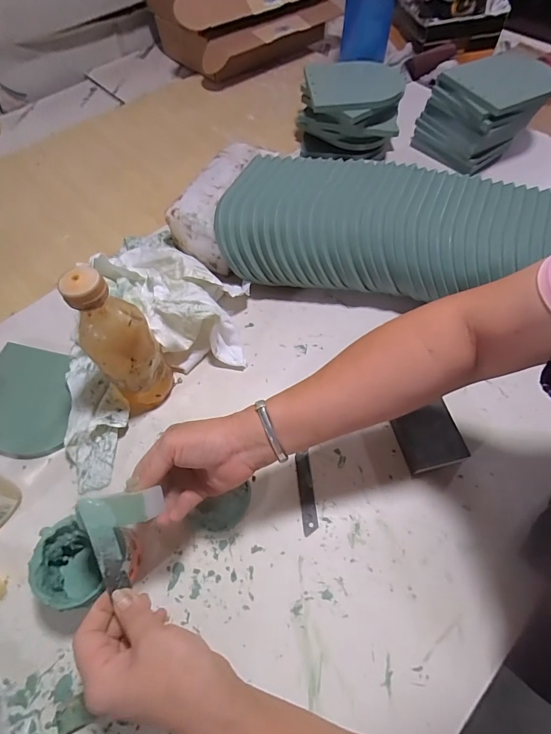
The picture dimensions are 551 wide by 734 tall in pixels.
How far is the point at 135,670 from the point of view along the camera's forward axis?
0.826 feet

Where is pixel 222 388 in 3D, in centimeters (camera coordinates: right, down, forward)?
(-7.3, 2.9, 51.8)

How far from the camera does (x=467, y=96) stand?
0.66 m

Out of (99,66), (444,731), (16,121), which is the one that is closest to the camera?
(444,731)

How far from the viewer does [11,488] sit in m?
0.43

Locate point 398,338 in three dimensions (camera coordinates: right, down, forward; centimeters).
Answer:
(10.4, -2.4, 31.4)

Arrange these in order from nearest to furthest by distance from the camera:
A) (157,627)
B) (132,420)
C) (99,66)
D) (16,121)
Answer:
(157,627) → (132,420) → (16,121) → (99,66)

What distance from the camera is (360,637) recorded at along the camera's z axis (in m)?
0.38

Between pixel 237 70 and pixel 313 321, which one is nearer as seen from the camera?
pixel 313 321

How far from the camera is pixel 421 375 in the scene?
30.7 centimetres

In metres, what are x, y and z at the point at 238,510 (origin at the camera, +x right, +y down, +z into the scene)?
(-0.043, 0.167, 0.435)

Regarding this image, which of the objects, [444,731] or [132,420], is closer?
[444,731]

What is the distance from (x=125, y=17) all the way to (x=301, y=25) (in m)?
0.48

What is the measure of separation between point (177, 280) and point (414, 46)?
3.120ft

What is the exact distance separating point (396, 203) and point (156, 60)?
40.57 inches

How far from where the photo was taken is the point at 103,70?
3.504 feet

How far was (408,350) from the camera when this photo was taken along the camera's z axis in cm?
30.9

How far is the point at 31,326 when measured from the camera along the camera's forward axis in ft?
1.84

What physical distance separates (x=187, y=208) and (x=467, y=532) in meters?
0.56

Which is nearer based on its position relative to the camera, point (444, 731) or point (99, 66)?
point (444, 731)

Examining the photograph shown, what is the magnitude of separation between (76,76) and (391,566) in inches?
54.46

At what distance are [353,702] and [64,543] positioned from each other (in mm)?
319

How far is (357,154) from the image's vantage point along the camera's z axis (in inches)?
30.17
